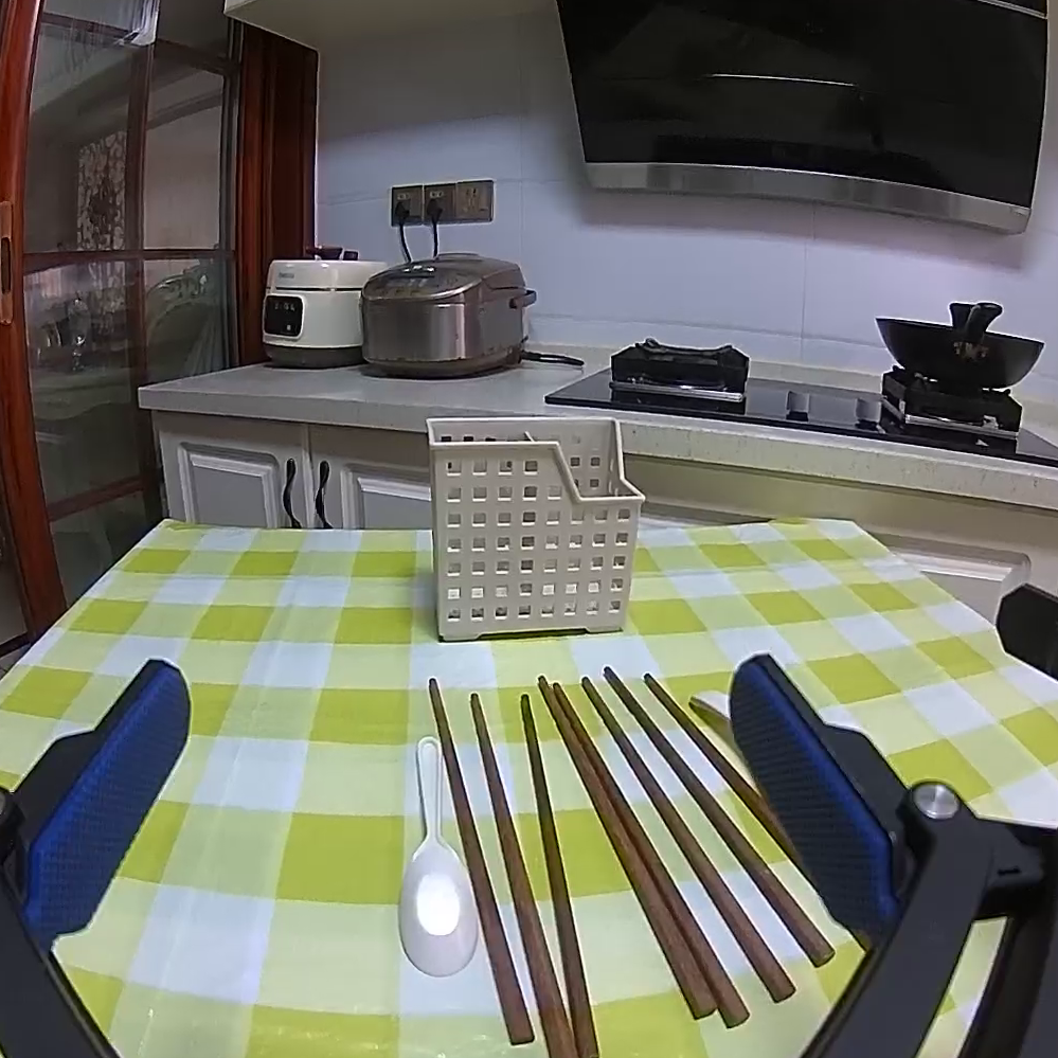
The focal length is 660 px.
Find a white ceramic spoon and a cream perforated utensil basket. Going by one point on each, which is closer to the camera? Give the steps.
White ceramic spoon: at (437, 898), depth: about 23.1 cm
Cream perforated utensil basket: at (533, 527), depth: about 44.2 cm
Compare the depths: 23.1 < 44.2
Answer: white ceramic spoon
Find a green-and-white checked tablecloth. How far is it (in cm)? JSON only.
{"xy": [273, 633], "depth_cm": 47.2}
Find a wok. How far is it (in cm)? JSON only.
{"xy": [956, 347], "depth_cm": 72.0}
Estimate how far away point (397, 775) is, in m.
0.33
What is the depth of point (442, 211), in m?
1.42
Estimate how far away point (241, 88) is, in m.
1.37
